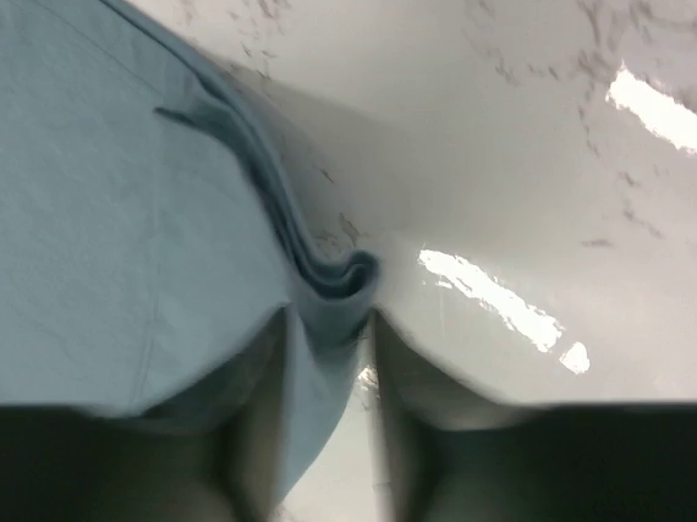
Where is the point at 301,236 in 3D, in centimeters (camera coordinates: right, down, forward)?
(-1.8, -0.9, 18.4)

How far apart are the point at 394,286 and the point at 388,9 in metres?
0.096

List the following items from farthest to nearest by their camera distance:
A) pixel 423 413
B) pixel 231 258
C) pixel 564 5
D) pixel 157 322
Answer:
pixel 157 322 → pixel 231 258 → pixel 564 5 → pixel 423 413

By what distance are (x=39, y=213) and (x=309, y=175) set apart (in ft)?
0.516

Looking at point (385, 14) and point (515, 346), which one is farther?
point (515, 346)

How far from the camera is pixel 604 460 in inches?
1.27

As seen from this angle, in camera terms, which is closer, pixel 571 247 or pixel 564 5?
pixel 564 5

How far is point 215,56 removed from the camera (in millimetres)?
172

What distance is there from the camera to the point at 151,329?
0.797 feet

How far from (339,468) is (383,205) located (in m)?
0.142

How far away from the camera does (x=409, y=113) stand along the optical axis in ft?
0.510

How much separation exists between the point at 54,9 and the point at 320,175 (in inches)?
5.09

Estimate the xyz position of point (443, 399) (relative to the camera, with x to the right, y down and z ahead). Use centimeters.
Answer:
(1.5, 2.3, 7.9)

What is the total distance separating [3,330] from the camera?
30.0 centimetres

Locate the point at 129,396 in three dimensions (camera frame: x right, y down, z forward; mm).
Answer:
(-128, 79, 276)

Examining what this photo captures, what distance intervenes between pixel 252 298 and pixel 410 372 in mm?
128

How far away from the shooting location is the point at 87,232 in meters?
0.231

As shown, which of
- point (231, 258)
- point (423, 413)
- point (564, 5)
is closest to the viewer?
point (423, 413)

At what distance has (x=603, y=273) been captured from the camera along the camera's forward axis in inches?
6.10

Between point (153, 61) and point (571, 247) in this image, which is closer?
point (571, 247)

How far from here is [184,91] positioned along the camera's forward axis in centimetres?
18.0

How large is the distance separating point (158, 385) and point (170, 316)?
0.053 metres

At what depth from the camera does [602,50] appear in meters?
0.130
